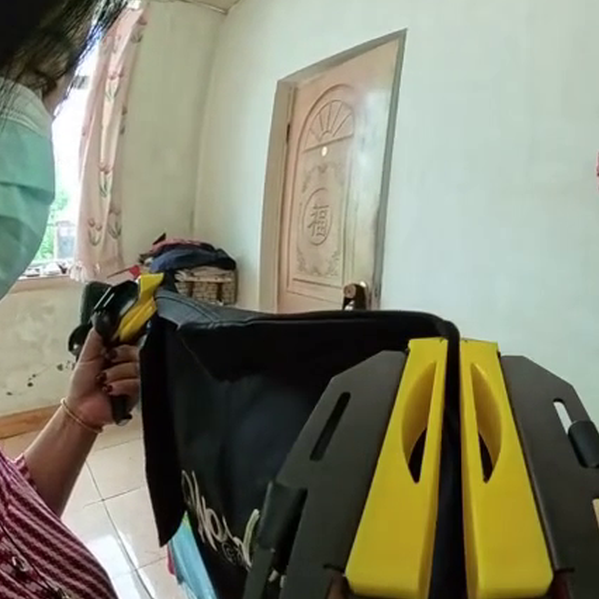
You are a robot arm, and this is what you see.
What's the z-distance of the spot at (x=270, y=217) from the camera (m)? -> The distance from the camera to the spot at (x=270, y=217) comes out to 2.71 m.
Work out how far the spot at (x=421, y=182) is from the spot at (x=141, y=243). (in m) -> The distance of the spot at (x=421, y=182) from the spot at (x=141, y=243) is about 2.73 m.
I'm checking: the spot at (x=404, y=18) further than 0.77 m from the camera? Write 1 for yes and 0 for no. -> 1
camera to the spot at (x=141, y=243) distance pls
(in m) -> From the viewpoint of this photo, the spot at (x=141, y=243) is 3.55 m away.
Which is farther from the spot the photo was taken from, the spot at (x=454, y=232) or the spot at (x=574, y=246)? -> Of the spot at (x=454, y=232) and the spot at (x=574, y=246), the more distant from the viewpoint is the spot at (x=454, y=232).
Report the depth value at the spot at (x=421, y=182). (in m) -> The depth at the spot at (x=421, y=182) is 1.63 m.
